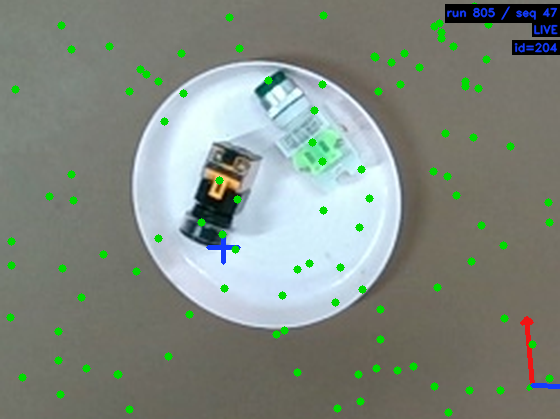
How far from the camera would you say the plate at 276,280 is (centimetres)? approx. 62 cm
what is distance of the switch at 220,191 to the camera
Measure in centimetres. approx. 57 cm
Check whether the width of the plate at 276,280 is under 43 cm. yes
